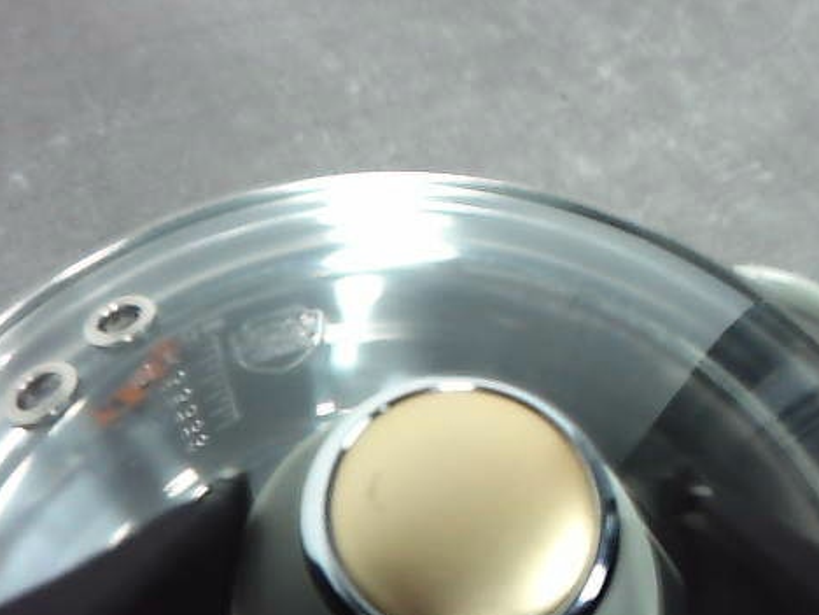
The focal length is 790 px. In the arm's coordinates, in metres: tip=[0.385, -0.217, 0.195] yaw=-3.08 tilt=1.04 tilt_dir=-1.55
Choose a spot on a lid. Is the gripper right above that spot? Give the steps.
Lid: pixel (408, 289)
Going straight down, the gripper lands at: (455, 494)
Error right in the picture ~ -0.010 m
Error up in the picture ~ 0.083 m
Picture right, in the arm's axes = (cos(yaw), sin(yaw)) = (cos(-3.08), sin(-3.08)) = (-0.998, -0.062)
Picture up, in the arm's axes = (-sin(yaw), cos(yaw)) = (0.062, -0.998)
Move = error right * picture right + error up * picture up = -0.010 * (-0.998, -0.062) + 0.083 * (0.062, -0.998) = (0.015, -0.082) m
Target = tip + move = (0.385, -0.217) + (0.015, -0.082) = (0.400, -0.299) m
Length of the move = sqrt(0.015**2 + (-0.082)**2) = 0.083 m
Lined up (within 0.02 m)? 0.083 >= 0.02, so no
